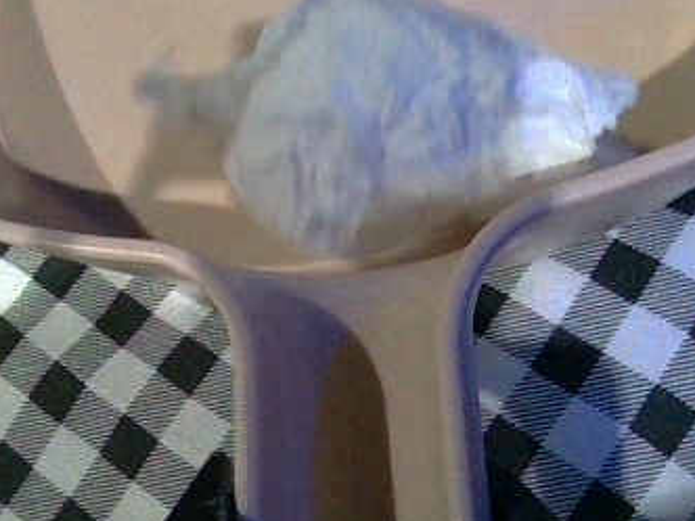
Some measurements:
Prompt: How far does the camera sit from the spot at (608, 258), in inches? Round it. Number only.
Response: 6

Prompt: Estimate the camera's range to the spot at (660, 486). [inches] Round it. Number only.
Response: 6

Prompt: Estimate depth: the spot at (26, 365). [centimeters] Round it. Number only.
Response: 18

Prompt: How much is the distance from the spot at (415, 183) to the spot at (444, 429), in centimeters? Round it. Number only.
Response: 7

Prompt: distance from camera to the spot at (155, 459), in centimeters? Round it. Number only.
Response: 17

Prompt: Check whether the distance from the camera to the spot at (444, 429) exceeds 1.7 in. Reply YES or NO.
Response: YES

